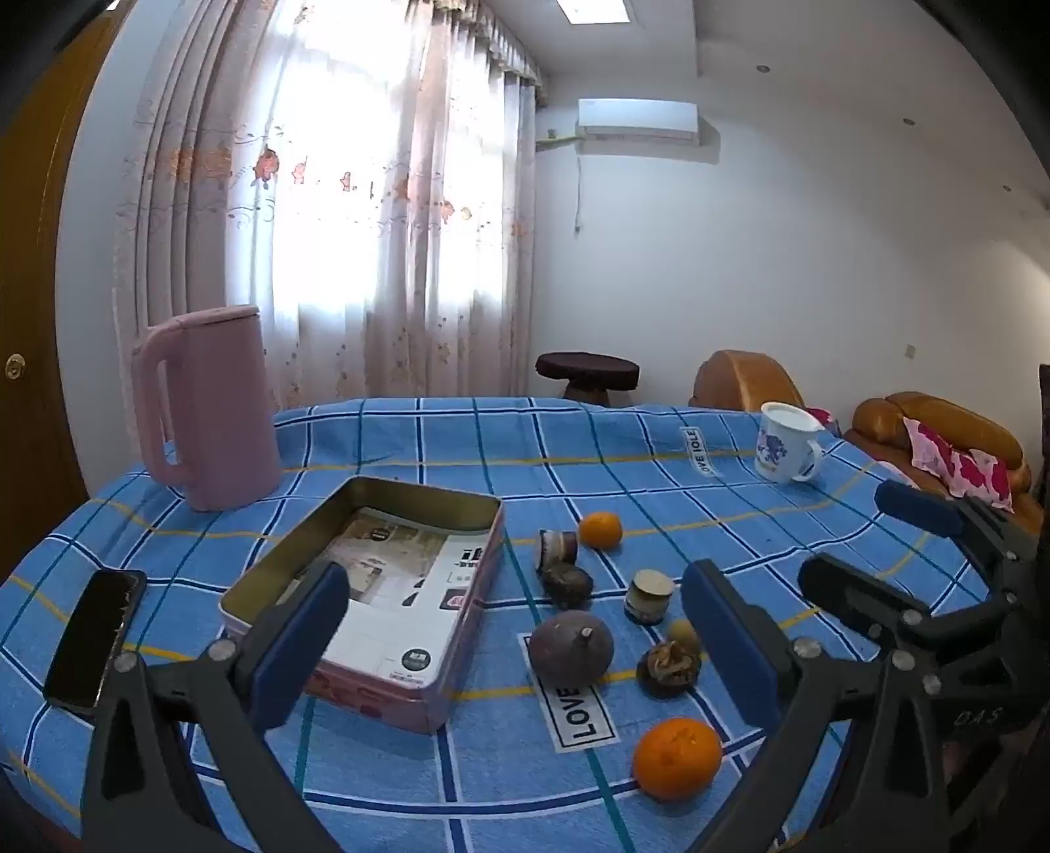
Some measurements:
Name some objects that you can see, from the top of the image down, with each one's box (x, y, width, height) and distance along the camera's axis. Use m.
- pink plastic pitcher: [131, 305, 151, 206]; 0.344 m
- brown leather sofa: [689, 350, 116, 61]; 1.454 m
- brown round stool: [536, 352, 104, 55]; 2.154 m
- white floral mug: [755, 402, 69, 81]; 0.471 m
- orange fruit: [578, 512, 45, 38]; 0.349 m
- small cylindrical food piece: [534, 530, 44, 42]; 0.308 m
- small cylindrical food piece: [624, 569, 51, 56]; 0.259 m
- orange fruit: [632, 718, 91, 83]; 0.135 m

